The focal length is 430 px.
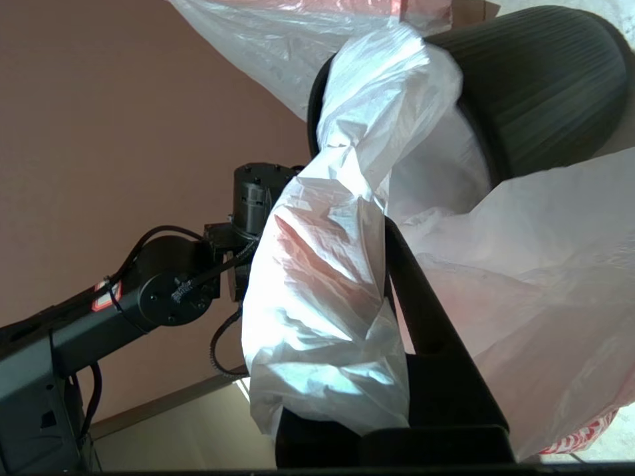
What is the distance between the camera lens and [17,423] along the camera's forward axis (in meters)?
0.291

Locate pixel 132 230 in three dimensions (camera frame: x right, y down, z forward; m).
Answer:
(-0.275, -0.012, 0.640)

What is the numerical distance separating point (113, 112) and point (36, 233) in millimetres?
191

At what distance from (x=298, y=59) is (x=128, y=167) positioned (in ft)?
0.948

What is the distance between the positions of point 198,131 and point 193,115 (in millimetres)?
26

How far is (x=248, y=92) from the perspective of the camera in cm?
70.9

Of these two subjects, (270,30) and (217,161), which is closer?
(270,30)

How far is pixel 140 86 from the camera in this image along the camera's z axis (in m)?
0.615

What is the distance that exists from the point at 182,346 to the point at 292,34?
1.667 feet

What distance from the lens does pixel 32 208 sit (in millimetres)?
561

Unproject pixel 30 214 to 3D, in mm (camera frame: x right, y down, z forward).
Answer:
(-374, -31, 561)

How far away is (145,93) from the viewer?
0.620 meters

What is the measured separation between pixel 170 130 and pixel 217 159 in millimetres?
85

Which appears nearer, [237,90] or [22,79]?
[22,79]

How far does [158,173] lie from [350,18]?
0.363 metres

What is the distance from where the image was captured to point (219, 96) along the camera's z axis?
0.682 meters

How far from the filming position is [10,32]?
0.519 m

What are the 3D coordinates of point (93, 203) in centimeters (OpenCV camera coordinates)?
(-31.4, -4.9, 60.3)

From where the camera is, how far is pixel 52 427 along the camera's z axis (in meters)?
0.297

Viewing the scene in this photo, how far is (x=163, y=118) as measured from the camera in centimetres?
64.0

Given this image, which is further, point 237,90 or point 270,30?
point 237,90
